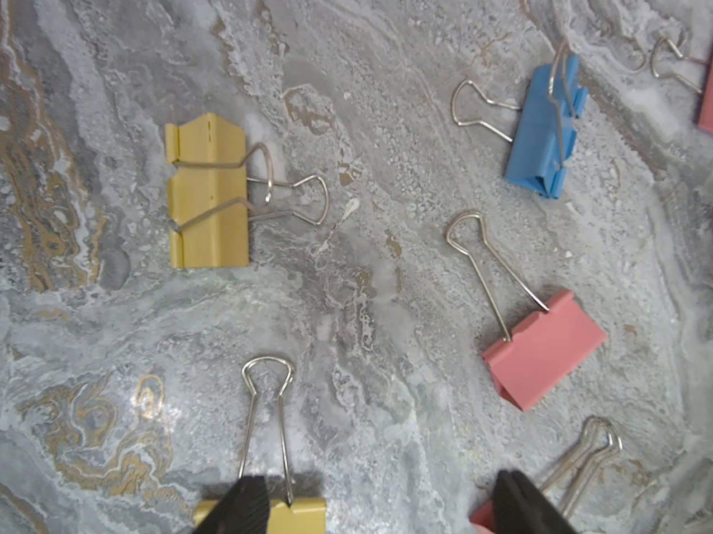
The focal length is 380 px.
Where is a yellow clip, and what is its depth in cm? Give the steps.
Pixel: (209, 243)
Endpoints: (167, 191), (246, 189)
Span in pixels = sqrt((246 - 167)**2 + (191 - 189)**2) = 79 px
Real span ~ 2.9 cm
Depth = focal length * real span / span in pixels = 380 * 2.9 / 79 = 13.9 cm
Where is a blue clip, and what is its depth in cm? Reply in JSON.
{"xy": [544, 141], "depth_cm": 15.7}
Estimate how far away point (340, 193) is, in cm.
15.8
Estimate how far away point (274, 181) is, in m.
0.152
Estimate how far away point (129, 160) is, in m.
0.141
